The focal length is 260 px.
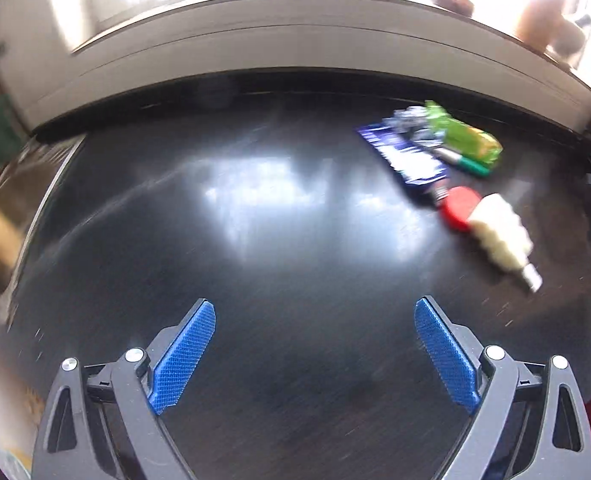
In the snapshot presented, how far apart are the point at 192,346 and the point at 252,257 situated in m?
0.15

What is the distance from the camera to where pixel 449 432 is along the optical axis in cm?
15.5

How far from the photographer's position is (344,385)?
0.613 feet

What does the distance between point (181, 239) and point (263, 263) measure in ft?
0.30

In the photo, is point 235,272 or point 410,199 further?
point 410,199

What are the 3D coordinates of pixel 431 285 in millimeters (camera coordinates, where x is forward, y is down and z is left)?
(221, 44, -127)

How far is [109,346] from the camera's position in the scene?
0.656 feet

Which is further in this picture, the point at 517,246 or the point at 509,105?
the point at 509,105

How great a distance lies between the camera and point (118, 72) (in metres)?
0.33

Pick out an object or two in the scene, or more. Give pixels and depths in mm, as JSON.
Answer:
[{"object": "green pen", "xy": [469, 166], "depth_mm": 277}, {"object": "green packet", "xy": [464, 138], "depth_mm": 267}, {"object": "black countertop", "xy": [268, 216], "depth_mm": 262}, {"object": "blue wrapper", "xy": [404, 155], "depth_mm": 279}, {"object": "white ribbed bottle", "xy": [501, 231], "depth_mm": 202}]

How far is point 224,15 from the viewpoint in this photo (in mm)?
264

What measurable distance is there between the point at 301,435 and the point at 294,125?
34.9 cm

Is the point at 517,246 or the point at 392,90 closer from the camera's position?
the point at 517,246

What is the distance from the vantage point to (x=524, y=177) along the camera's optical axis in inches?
11.16

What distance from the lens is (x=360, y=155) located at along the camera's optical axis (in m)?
0.30

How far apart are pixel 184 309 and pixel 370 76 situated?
396mm

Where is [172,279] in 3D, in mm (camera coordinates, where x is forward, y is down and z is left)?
(234, 39, 120)

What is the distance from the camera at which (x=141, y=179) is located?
297 mm
